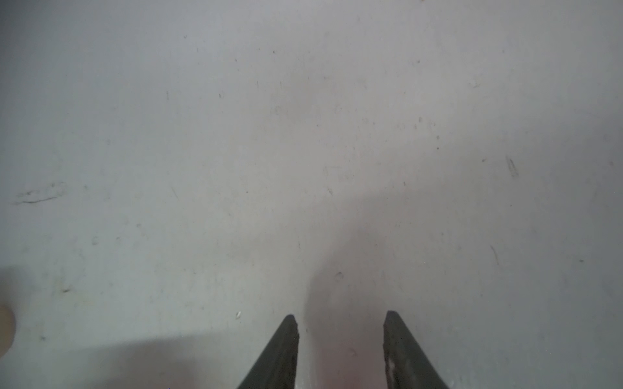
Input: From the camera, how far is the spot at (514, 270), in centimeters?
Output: 9.8 centimetres
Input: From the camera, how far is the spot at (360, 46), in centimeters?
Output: 12.6 centimetres
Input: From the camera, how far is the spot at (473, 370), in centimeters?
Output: 9.4 centimetres
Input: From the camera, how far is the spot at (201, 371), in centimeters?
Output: 10.6 centimetres
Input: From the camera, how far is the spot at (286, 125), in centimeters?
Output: 12.3 centimetres
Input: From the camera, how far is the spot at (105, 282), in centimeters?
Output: 11.9 centimetres
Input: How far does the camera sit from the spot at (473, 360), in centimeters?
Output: 9.4 centimetres
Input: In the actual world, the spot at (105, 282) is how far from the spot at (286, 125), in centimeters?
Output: 12.9 centimetres
